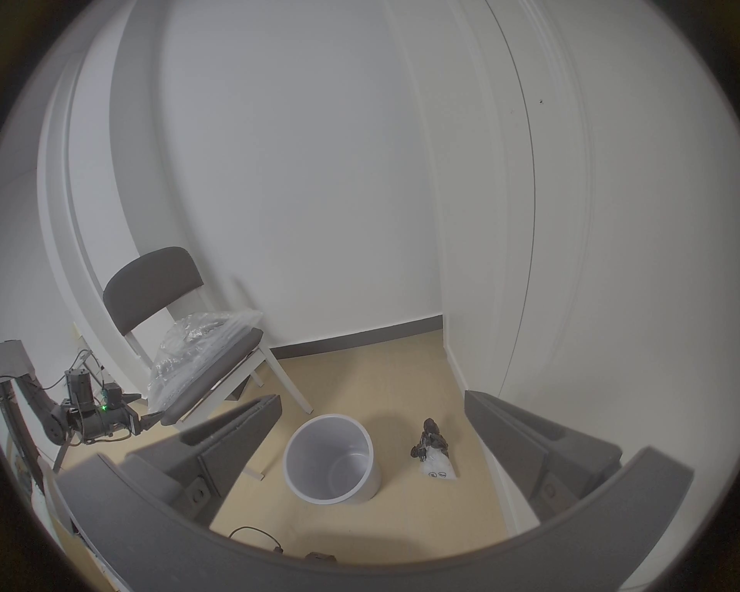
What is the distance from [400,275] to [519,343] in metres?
0.632

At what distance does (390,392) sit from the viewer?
2.522 ft

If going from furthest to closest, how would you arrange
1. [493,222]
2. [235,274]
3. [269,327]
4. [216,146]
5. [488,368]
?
[269,327]
[235,274]
[216,146]
[488,368]
[493,222]

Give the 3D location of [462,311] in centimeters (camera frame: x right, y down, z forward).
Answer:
(24.1, 3.8, 49.1)

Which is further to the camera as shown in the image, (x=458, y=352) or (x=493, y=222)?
(x=458, y=352)

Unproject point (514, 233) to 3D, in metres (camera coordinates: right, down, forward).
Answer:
(0.190, -0.083, 0.221)

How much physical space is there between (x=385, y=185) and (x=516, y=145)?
0.584 m

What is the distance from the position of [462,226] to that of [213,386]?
0.704 m

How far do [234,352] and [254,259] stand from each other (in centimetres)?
46.6

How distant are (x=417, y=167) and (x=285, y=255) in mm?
632

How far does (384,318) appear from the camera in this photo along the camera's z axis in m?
0.967

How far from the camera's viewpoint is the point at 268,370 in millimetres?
1030

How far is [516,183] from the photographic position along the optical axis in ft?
0.608

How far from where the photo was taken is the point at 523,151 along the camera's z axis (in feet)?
0.499

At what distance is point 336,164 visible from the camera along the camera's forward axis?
0.637 meters

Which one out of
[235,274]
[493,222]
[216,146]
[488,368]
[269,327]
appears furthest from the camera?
[269,327]

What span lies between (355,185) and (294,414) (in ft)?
3.150

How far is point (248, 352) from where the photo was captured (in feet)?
1.660

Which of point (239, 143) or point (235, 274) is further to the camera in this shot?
point (235, 274)

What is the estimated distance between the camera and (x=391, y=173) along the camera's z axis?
25.80 inches

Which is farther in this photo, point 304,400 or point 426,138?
point 304,400

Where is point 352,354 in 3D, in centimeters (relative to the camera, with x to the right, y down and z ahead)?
(-9.3, 29.7, 101.1)

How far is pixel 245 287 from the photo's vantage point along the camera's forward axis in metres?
0.865
